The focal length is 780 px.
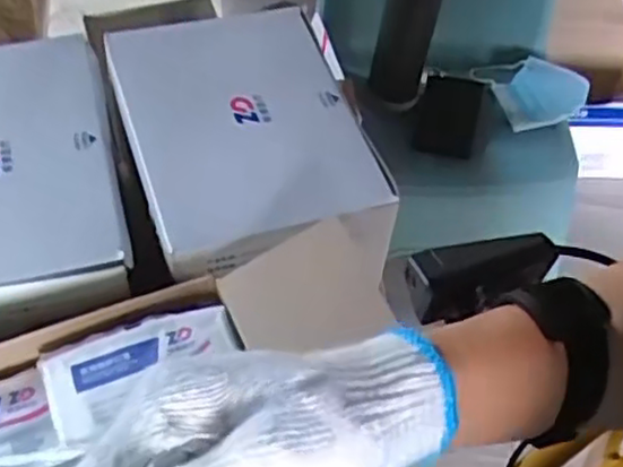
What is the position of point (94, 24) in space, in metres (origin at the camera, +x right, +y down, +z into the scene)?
(-0.313, -0.301, 1.176)

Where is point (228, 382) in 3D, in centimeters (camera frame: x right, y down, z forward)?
(-2.7, 5.0, 25.9)

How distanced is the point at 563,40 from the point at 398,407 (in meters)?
1.305

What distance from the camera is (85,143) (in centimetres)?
67.0

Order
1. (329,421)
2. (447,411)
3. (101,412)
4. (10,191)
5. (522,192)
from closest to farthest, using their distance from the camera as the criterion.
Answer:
(329,421), (447,411), (101,412), (10,191), (522,192)

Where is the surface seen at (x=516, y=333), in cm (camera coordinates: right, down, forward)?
(8.4, 4.1, 31.7)

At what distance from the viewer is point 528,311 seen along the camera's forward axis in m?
0.328

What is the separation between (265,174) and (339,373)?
427mm

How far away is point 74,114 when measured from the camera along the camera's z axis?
2.236 feet

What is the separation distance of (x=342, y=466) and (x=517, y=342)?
99 millimetres

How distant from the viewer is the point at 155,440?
0.806 feet

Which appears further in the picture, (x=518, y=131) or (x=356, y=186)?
(x=518, y=131)

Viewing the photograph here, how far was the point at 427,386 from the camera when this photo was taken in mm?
286

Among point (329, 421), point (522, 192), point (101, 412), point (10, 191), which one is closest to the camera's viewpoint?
point (329, 421)

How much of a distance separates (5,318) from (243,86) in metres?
0.276

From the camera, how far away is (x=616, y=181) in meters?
1.441

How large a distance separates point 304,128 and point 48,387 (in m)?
0.310

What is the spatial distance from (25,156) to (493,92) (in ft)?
2.200

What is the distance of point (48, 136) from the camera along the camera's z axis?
2.202 ft

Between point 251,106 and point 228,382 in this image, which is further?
point 251,106

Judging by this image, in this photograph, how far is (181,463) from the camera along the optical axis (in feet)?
0.801

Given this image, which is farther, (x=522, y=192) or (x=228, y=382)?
(x=522, y=192)

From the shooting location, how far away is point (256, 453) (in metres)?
0.240
